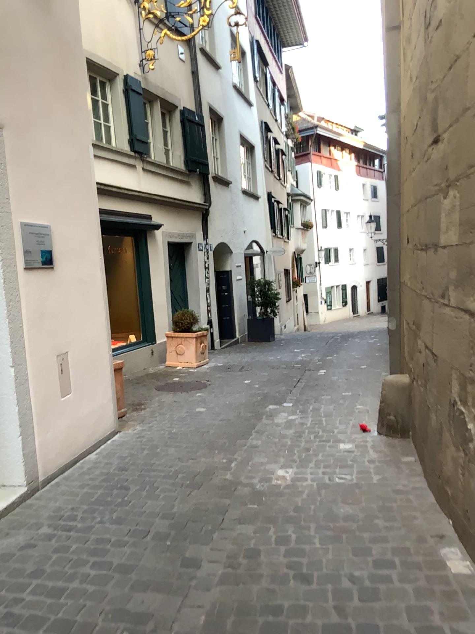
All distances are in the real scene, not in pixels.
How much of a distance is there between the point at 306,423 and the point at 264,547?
215 cm

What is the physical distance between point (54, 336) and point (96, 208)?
1.23 m

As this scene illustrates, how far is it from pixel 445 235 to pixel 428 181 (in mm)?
442

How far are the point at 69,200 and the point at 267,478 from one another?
8.02ft

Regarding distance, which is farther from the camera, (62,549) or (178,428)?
(178,428)

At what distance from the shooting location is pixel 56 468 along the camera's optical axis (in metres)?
3.62

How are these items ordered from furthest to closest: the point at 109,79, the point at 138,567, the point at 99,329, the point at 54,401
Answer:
1. the point at 109,79
2. the point at 99,329
3. the point at 54,401
4. the point at 138,567

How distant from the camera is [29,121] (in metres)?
3.46

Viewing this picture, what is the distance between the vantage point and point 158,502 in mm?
3117

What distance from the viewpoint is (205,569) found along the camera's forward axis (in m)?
2.40

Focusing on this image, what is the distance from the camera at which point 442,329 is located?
2.82 m

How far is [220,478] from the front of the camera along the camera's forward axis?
3496 mm

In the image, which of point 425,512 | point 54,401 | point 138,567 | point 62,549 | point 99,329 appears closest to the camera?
point 138,567

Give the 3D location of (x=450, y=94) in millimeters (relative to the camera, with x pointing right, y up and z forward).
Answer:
(1014, 1023, 2486)

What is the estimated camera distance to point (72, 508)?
10.1ft

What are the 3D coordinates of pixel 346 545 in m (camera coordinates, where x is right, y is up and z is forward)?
(0.53, -1.13, 2.52)

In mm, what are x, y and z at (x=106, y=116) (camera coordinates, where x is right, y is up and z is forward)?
(-1185, 1763, 4777)

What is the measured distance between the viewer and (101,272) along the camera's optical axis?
4.43 m

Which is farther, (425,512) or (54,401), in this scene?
(54,401)

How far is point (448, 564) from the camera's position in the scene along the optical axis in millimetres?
2262

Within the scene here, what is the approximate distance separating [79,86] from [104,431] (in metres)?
2.78

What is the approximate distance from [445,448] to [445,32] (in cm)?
207

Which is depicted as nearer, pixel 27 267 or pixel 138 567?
pixel 138 567
